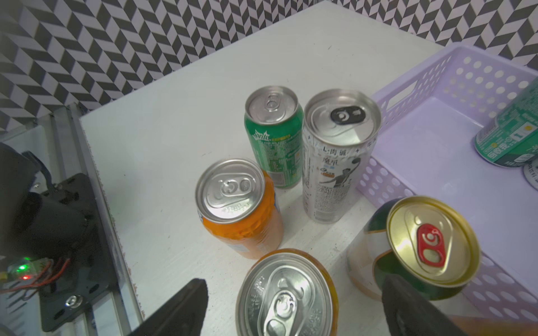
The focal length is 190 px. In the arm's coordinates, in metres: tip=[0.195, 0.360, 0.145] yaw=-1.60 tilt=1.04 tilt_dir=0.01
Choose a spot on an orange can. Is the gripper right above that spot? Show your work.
Orange can: pixel (286, 293)
Going straight down, the gripper lands at: (292, 287)
Gap right in the picture ≈ -0.004 m
Gap up in the picture ≈ -0.003 m
Picture right, in the arm's axes = (cos(yaw), sin(yaw)) = (cos(-1.60), sin(-1.60)) = (-0.029, -1.000)
Picture up, in the arm's axes = (-sin(yaw), cos(yaw)) = (1.000, -0.029)
Move = gap right · picture right + gap up · picture up = -0.004 · (-0.029, -1.000) + (-0.003) · (1.000, -0.029) = (-0.003, 0.004) m
Goal = tip + move = (0.195, 0.360) + (-0.003, 0.004) = (0.192, 0.364) m
Length of the move = √((-0.003)² + 0.004²) = 0.005 m
Lined up (within 0.02 m)? 0.005 < 0.02, so yes
